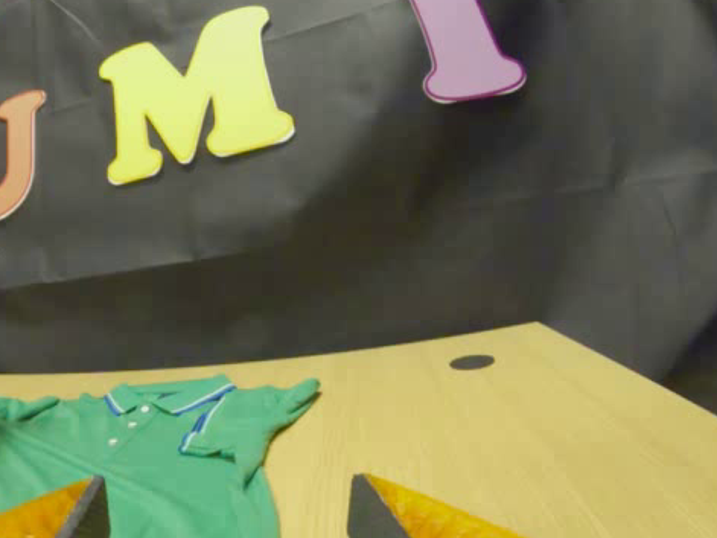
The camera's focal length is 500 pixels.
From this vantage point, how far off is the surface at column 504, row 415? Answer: It's roughly 16.2 inches from the lens.
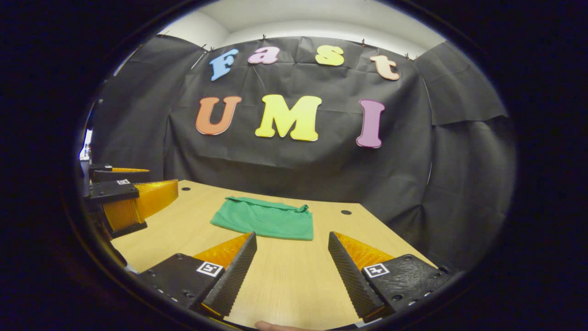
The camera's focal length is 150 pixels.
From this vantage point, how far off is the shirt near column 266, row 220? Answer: It's roughly 19.7 inches from the lens.
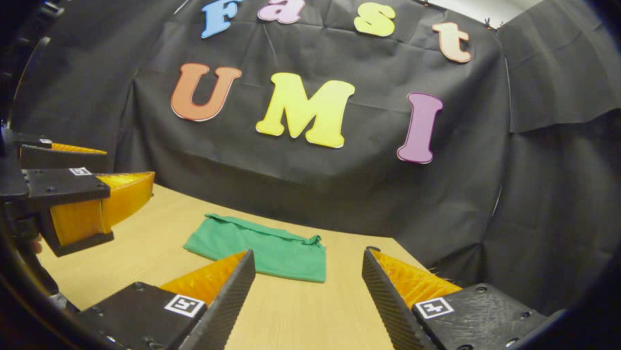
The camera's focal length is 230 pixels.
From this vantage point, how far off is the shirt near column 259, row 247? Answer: It's roughly 22.4 inches from the lens.
